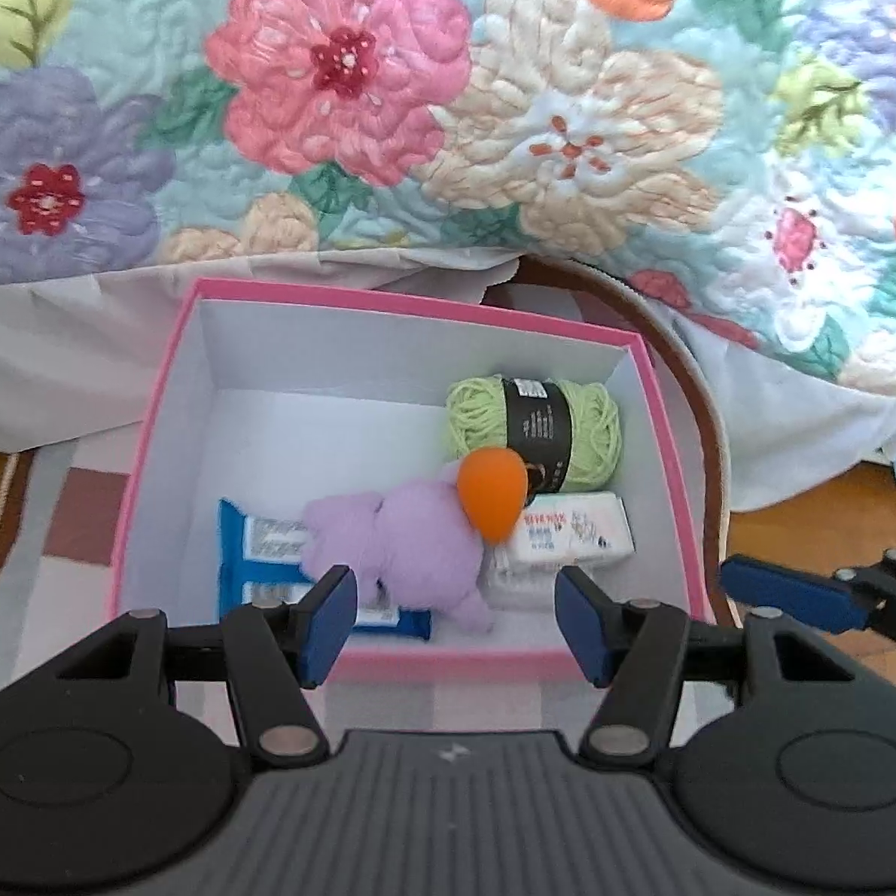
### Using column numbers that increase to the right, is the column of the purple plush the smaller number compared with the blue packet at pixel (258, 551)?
no

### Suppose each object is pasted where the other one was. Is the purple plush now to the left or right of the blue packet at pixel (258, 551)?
left

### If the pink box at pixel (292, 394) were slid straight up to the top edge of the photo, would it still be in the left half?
yes

